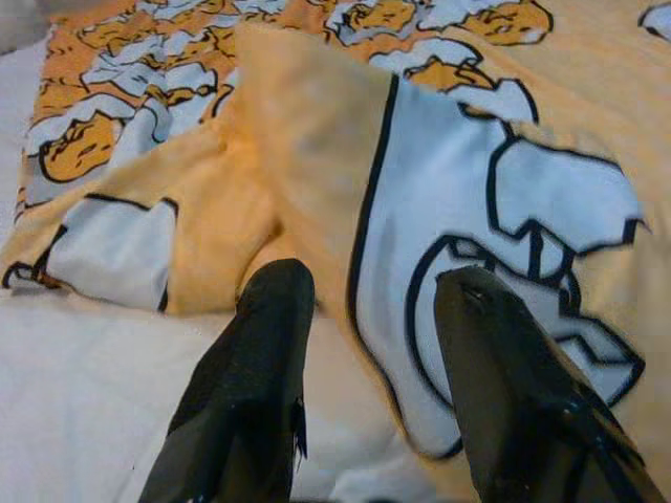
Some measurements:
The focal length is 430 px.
Operator: Give me the difference in range between the point at 100,271 and the point at 325,256, the first being farther.
Robot: roughly 0.093 m
Operator: Checking: how far is the point at 123,220 from the point at 80,292?
Robot: roughly 0.066 m
Operator: Depth of the point at 102,209 from the viewer?
Robot: roughly 0.345 m
